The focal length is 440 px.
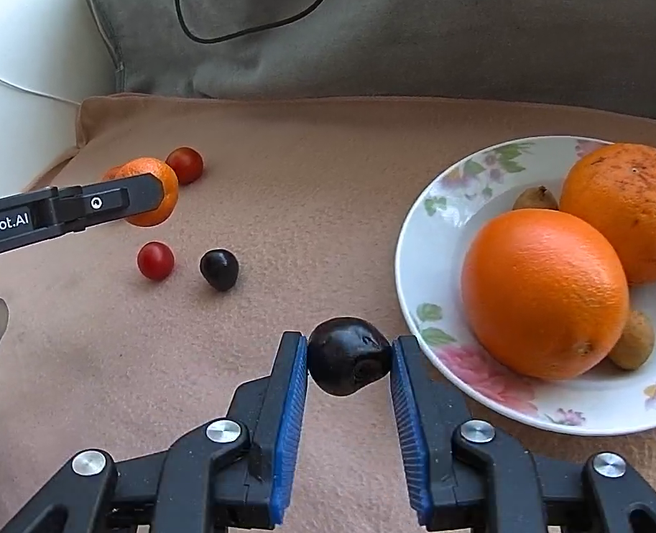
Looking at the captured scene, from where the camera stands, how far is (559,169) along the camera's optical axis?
225 mm

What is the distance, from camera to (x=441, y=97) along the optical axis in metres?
0.30

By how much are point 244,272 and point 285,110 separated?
0.18 m

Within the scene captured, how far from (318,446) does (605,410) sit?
116 mm

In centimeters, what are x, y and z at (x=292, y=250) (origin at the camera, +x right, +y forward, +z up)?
(-2.1, 26.5, 1.0)

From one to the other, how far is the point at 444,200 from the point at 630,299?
110 millimetres

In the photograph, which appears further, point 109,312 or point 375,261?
point 109,312

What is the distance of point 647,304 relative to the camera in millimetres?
171

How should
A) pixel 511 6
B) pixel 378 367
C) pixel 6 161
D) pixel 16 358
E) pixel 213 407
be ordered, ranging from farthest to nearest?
pixel 6 161 > pixel 16 358 > pixel 511 6 > pixel 213 407 > pixel 378 367

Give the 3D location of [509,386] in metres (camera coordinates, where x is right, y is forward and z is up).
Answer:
(0.068, 0.153, -0.046)

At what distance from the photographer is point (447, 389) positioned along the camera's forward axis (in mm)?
93

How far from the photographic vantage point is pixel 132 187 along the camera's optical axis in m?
0.19

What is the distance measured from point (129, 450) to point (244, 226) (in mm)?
160

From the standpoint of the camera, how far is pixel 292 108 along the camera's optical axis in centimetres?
36.6

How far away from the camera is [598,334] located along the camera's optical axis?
0.421 ft

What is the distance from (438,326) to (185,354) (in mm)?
136

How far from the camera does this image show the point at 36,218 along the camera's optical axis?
5.43 inches

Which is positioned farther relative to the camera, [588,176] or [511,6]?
[511,6]

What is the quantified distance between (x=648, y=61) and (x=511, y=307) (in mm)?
216

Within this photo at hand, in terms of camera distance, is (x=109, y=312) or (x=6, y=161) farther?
(x=6, y=161)

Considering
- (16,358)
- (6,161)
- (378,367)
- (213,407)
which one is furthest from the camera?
(6,161)

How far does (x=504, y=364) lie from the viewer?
158 millimetres

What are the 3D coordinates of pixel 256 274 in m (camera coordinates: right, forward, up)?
(-0.042, 0.259, -0.005)
